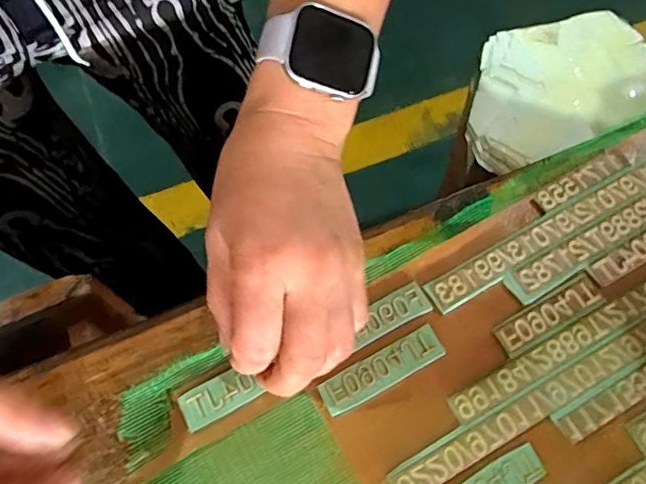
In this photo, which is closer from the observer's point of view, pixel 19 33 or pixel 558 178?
pixel 558 178

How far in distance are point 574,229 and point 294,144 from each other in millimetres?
191

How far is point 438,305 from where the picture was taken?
1.020 ft

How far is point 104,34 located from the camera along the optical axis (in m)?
0.47

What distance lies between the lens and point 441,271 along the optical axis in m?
0.32

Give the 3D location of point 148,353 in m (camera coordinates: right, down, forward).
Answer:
(-0.100, 0.064, 0.314)

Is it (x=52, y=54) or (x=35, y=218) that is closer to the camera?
(x=52, y=54)

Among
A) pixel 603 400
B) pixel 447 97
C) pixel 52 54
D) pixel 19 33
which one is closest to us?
pixel 603 400

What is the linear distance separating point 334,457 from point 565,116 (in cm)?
60.4

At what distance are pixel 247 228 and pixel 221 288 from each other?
1.74 inches

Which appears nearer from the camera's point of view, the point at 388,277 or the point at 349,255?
the point at 349,255

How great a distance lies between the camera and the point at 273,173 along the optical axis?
240 mm

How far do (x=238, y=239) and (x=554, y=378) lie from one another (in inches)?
7.52

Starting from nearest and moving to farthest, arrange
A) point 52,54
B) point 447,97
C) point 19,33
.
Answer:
1. point 19,33
2. point 52,54
3. point 447,97

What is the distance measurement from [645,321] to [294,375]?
20.9 cm

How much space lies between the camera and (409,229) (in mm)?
338

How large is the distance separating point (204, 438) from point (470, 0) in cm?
199.0

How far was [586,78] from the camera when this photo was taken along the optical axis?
2.386 ft

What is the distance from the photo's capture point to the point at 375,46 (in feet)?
0.84

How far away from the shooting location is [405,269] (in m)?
0.32

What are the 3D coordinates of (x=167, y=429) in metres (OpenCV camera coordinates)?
(-0.085, 0.103, 0.296)

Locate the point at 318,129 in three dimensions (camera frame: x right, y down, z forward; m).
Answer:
(-0.002, -0.054, 0.255)

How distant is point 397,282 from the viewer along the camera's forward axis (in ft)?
1.05
